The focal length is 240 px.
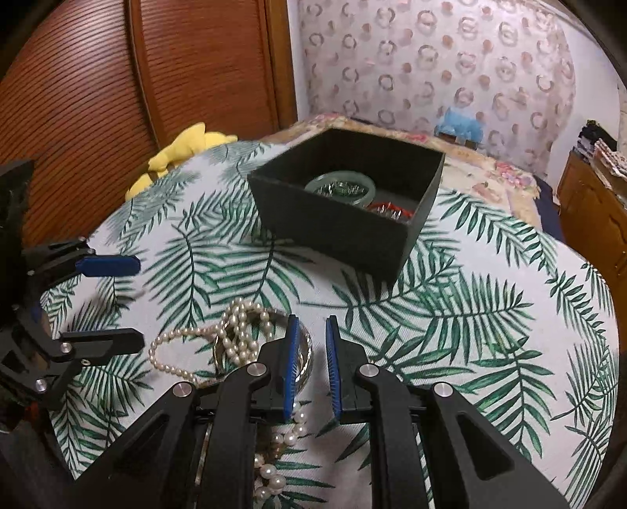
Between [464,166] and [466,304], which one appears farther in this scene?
[464,166]

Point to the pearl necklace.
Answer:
[235, 333]

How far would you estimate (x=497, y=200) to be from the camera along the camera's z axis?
2.332ft

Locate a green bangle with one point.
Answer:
[341,188]

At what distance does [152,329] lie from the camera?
0.512 ft

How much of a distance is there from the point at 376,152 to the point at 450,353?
19.7 cm

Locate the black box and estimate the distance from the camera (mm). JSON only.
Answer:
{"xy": [392, 243], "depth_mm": 136}

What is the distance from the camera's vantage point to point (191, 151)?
583mm

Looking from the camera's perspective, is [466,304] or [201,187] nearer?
[466,304]

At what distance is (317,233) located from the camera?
17.3 cm

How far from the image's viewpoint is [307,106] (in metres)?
2.004

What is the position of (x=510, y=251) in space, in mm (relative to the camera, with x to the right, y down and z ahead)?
(187, -12, 171)

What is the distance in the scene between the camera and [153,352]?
143 mm

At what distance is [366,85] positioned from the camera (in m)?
1.572

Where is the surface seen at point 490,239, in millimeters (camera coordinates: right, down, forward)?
(169, -23, 183)

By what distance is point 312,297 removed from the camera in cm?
16.5

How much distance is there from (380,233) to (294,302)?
7.3 cm

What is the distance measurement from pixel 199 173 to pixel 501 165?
1360 mm

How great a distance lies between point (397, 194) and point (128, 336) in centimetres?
25.9

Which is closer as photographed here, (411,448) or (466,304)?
(411,448)
